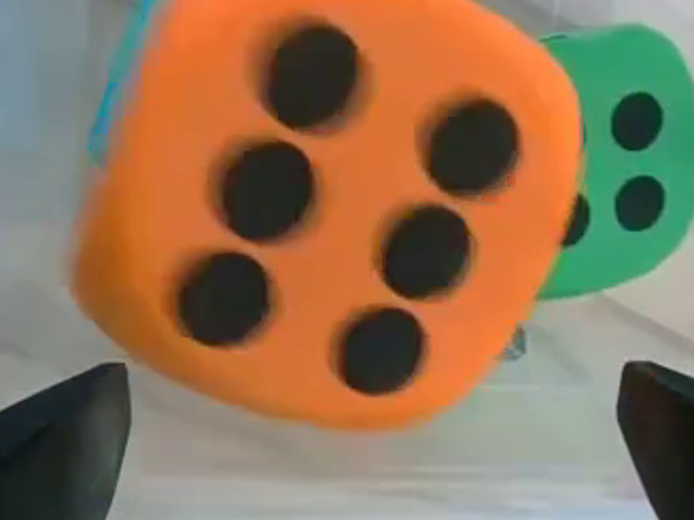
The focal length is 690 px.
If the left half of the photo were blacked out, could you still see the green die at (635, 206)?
yes
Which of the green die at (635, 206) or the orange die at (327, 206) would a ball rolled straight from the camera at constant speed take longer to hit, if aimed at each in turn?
the green die
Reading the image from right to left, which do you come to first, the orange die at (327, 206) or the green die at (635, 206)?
the green die
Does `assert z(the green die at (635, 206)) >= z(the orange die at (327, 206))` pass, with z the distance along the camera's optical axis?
yes
